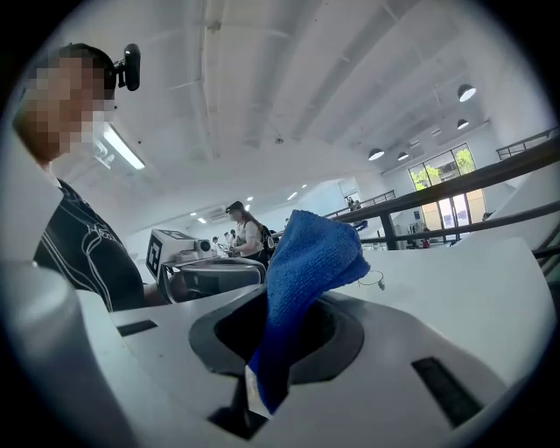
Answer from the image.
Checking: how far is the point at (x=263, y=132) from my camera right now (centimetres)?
309.8 cm from the camera.
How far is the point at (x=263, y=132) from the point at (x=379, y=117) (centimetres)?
It comes to 380.0 cm.
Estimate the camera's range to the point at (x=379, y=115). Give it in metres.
The camera is 2.918 m from the point at (x=379, y=115).
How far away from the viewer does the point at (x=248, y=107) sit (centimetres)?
222.6 cm from the camera.
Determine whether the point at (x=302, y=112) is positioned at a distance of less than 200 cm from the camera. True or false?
False
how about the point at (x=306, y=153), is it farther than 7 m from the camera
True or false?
False
